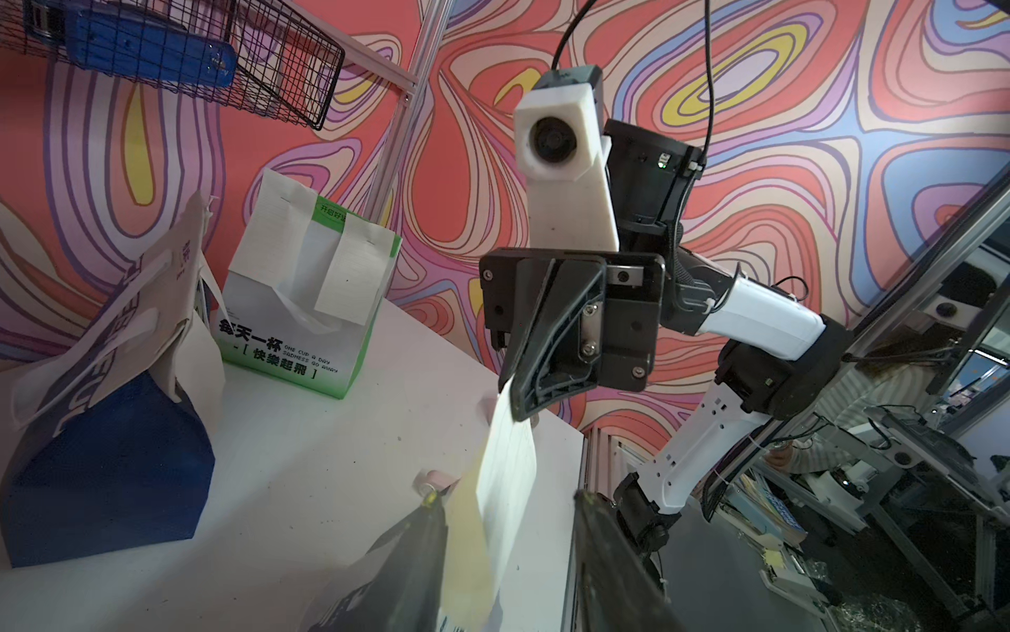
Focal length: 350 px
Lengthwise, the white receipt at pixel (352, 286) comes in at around one hundred thirty-five millimetres.
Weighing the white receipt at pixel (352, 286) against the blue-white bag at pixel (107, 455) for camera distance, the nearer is the blue-white bag.
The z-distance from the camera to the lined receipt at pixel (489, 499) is one hundred eighteen millimetres.
